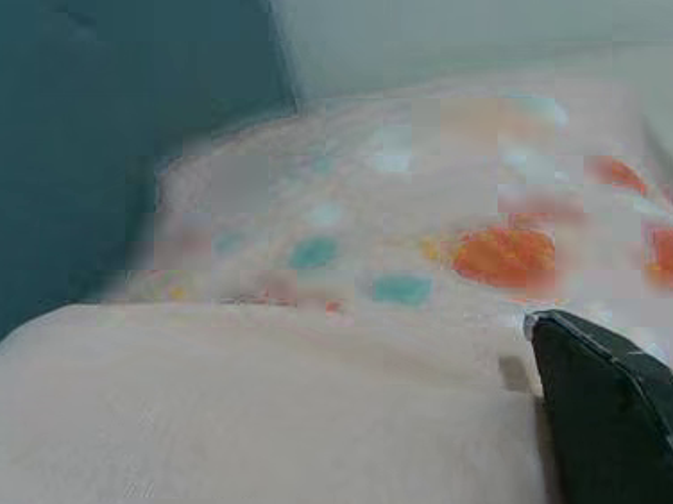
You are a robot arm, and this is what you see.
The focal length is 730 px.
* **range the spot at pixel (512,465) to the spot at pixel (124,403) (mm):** 51
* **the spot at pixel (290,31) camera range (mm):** 884
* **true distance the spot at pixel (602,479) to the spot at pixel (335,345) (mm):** 45
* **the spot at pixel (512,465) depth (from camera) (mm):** 98
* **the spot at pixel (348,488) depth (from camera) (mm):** 90
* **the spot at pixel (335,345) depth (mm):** 117
